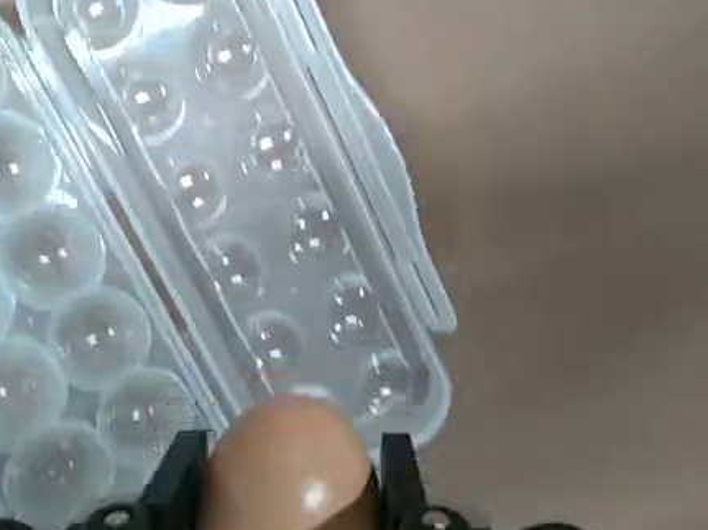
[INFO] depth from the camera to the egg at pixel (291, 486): 13 cm
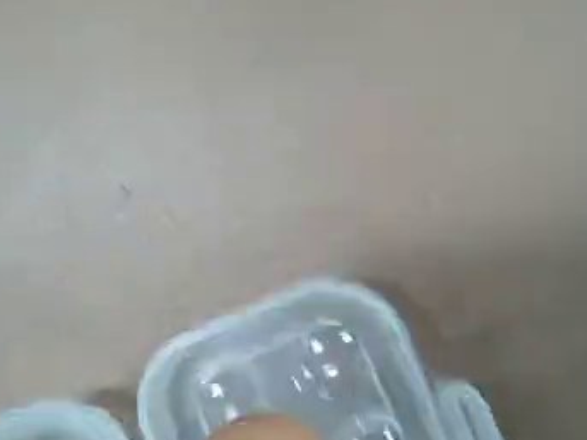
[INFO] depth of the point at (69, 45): 28 cm
